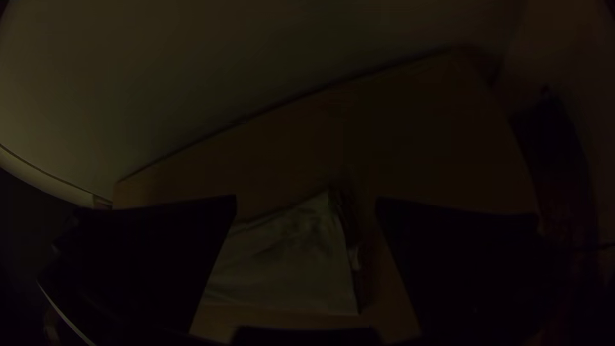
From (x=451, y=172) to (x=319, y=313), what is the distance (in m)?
0.296

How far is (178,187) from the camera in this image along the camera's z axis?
472mm

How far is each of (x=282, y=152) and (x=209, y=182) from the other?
18.4cm

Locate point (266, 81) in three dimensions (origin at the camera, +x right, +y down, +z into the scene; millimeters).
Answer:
(-78, -127, 411)

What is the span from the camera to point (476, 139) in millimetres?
279

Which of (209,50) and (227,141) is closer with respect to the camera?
(209,50)

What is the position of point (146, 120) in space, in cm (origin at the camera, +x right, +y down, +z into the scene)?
(-38.5, -6.3, 42.6)

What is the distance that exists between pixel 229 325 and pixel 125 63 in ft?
1.740

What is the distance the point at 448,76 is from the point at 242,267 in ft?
1.677

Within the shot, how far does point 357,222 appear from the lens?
30.5cm

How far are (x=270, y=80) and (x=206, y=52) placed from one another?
137 mm

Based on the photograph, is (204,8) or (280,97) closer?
(204,8)

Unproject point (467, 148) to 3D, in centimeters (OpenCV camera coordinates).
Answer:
(25.6, 0.3, 28.1)

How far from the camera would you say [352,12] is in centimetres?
30.5

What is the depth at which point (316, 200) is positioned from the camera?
0.338 meters

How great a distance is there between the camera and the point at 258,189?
1.270 ft

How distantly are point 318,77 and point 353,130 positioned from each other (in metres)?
0.136

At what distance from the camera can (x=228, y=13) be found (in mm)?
272

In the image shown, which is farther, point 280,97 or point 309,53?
point 280,97

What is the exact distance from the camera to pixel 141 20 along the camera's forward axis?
22.9cm

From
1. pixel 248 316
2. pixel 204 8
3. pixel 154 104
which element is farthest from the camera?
pixel 154 104

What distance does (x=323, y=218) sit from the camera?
0.323 m

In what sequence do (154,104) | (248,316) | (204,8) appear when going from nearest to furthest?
(204,8) → (248,316) → (154,104)
